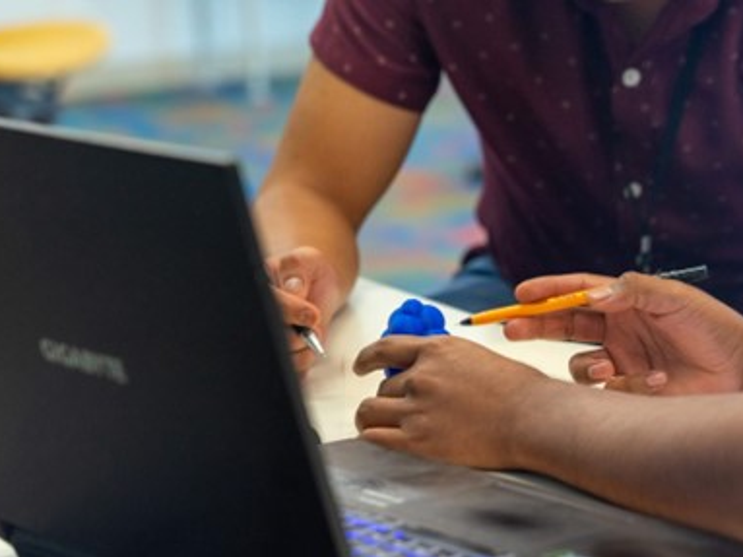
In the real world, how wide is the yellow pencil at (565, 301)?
0.8 centimetres.
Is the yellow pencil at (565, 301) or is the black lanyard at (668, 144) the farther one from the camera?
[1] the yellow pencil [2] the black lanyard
[2] the black lanyard
